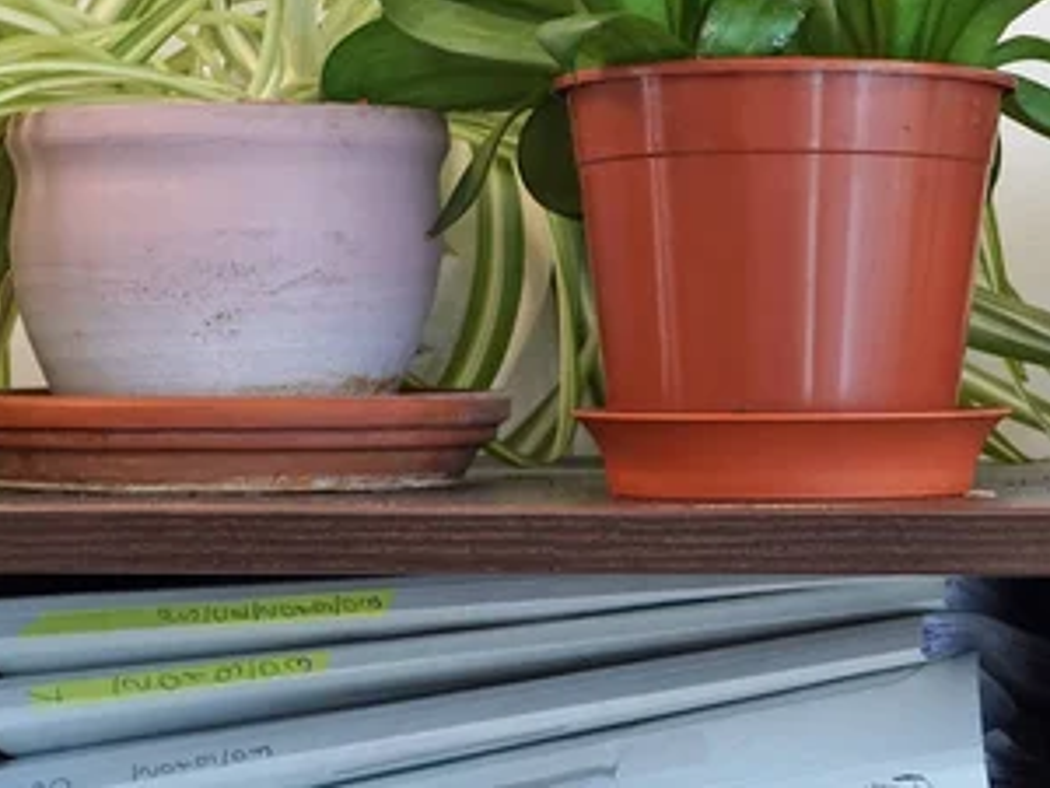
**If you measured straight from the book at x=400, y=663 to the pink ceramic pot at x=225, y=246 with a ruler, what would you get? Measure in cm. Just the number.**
13.3

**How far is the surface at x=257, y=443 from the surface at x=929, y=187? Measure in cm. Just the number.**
20.9

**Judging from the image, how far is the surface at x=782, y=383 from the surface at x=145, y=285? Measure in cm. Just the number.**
19.7

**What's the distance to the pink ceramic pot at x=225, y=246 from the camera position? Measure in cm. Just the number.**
111.2

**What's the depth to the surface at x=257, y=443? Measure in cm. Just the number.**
109.4

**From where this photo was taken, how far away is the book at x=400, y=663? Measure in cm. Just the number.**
111.8

